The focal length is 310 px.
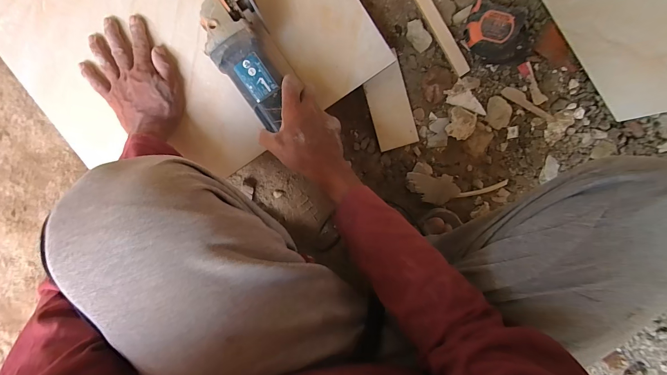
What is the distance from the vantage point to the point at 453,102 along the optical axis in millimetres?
581

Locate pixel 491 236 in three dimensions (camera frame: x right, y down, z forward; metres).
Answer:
(0.194, 0.060, 0.376)

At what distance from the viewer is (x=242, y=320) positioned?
0.754 ft

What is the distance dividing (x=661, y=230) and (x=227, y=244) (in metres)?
0.341

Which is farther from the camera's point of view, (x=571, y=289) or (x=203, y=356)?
(x=571, y=289)

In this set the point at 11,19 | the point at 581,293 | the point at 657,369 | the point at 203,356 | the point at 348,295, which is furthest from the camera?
the point at 657,369

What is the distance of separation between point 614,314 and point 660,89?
0.499 metres

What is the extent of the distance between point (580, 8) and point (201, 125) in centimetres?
67.7

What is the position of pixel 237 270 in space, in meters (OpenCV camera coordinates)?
(-0.067, 0.058, 0.214)

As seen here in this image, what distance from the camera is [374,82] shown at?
1.875ft

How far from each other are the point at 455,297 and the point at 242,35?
401 millimetres

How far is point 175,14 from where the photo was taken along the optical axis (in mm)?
470

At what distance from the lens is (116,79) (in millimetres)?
450

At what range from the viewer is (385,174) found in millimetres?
599

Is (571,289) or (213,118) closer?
(571,289)

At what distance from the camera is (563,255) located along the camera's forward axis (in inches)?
11.42

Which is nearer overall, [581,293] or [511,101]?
[581,293]

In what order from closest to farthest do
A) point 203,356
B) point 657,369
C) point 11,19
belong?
1. point 203,356
2. point 11,19
3. point 657,369

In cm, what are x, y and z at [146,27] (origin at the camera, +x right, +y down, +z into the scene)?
(-28.3, -24.3, 46.3)

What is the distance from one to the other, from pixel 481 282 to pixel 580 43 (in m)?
0.527

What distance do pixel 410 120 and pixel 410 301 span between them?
36.0 centimetres

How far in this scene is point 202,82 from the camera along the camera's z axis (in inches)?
18.83

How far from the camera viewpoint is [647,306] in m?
0.273
